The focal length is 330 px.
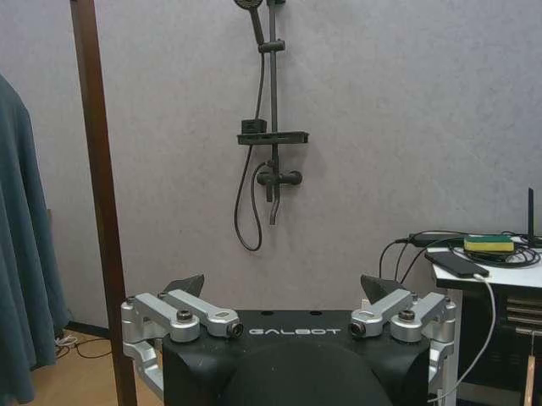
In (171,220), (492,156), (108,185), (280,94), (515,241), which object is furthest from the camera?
(171,220)

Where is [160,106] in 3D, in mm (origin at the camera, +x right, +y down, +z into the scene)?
(-519, -478, 1601)

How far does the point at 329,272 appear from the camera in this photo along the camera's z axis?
56.20 inches

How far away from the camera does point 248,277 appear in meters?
1.57

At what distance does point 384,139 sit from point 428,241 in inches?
17.52

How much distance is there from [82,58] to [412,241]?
102.9 cm

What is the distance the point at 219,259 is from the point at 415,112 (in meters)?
1.06

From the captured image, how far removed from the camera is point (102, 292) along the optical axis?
1918 mm

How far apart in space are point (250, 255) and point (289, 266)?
0.628 ft

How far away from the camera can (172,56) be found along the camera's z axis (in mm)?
1538

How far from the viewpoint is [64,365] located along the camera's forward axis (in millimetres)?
1711

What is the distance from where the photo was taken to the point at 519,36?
1.08m

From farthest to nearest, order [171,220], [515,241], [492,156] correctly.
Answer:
[171,220] > [492,156] > [515,241]

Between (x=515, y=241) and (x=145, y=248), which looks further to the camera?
(x=145, y=248)

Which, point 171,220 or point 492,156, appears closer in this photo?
point 492,156

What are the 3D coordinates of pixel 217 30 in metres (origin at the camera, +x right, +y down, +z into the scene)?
(-0.221, -0.765, 1.443)

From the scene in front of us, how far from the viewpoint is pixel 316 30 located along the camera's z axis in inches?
51.14

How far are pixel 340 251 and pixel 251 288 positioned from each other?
469 millimetres

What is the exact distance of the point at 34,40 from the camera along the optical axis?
182.2 centimetres

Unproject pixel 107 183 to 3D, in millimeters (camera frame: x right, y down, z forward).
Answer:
(-372, -50, 769)

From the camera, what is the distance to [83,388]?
154.3 cm

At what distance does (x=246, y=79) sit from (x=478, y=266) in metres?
1.11

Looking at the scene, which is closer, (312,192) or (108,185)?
(108,185)
